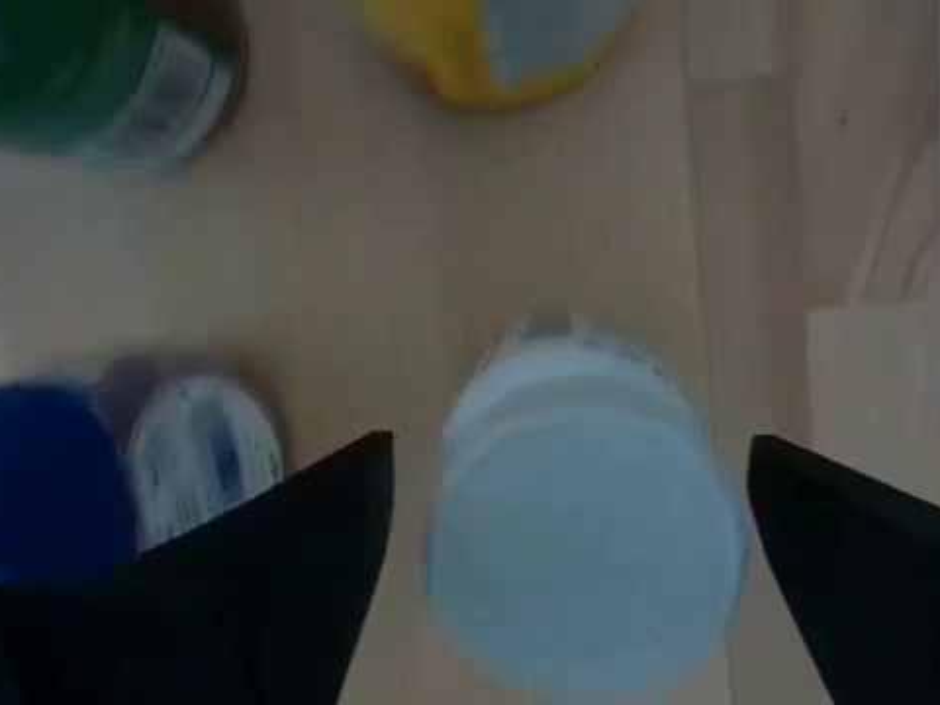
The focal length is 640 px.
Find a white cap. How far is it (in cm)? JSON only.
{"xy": [588, 547], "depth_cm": 8.4}
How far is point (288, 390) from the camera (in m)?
0.178
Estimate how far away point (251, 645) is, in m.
0.060
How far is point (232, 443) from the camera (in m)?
0.146
